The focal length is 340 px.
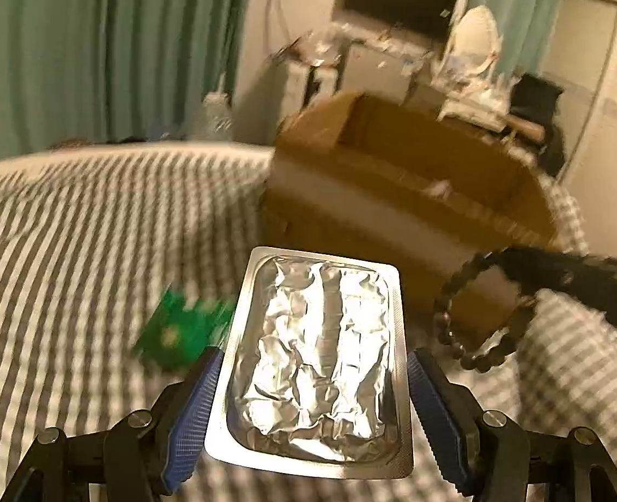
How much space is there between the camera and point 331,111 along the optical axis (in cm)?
37.6

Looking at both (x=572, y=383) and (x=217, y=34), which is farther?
(x=217, y=34)

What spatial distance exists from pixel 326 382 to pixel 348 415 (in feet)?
0.046

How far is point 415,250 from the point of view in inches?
10.96

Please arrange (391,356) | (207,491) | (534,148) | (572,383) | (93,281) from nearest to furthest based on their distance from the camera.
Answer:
(391,356)
(207,491)
(572,383)
(93,281)
(534,148)

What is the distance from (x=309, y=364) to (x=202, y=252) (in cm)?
27.2

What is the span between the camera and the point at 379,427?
100 mm

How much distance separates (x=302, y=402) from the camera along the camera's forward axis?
0.335 feet

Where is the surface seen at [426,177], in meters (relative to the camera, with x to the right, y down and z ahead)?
(0.170, -0.108, 0.457)

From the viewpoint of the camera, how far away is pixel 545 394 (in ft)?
0.792

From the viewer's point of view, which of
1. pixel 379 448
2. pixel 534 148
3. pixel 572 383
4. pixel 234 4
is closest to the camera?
pixel 379 448

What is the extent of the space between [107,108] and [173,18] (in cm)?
69.3

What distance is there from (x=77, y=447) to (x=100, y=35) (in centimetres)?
221.2

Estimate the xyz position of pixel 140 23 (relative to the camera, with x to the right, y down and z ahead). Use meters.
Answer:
(-1.005, -1.370, 1.480)

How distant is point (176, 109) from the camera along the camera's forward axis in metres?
1.904

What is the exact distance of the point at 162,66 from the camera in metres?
1.697

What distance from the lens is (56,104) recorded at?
125.1 cm

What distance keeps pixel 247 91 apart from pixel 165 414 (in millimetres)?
2125

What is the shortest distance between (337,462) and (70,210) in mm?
436

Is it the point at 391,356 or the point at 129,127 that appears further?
the point at 129,127

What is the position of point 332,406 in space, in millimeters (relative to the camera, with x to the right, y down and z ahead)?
(8, 51, 103)

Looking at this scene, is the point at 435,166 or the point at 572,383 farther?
the point at 435,166

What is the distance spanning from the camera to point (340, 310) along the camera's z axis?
0.129 m
